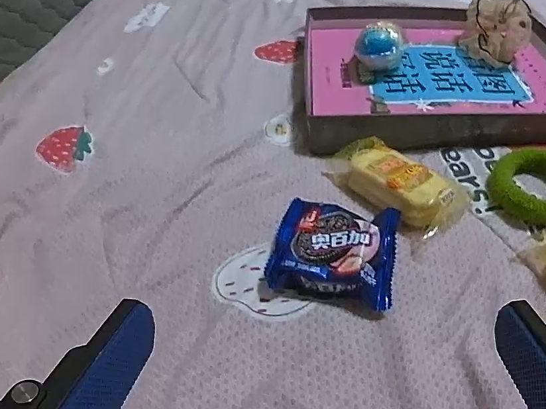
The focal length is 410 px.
If you counted objects on each side of the photo's vertical midline, which side's count, left or right, would include the yellow snack pack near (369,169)?

right

Swinging the camera right or left: which one points it more at the yellow snack pack?

right

If this image loads line by line from the top down, which of the yellow snack pack or the blue cookie packet near (328,252) appears on screen first?

the yellow snack pack

Suppose a lens blur is added that grows stronger with distance from the camera. Which of the blue foil egg near (380,46) or the blue cookie packet near (328,252) would be more blurred?

the blue foil egg

